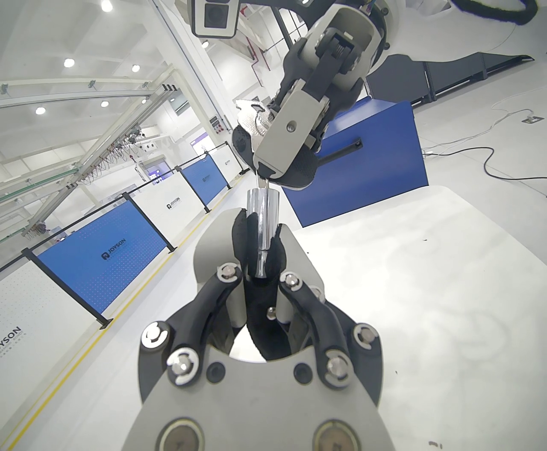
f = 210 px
The lock near (261, 209) lies at roughly 11.7cm from the camera.
Measured point to point, the lock near (261, 209) and the key near (261, 183) are 1.7cm apart.
From the lens, the key near (261, 183) is about 12.2cm away.
Relative to the camera, the point at (160, 162) sits at a depth of 550.2cm.
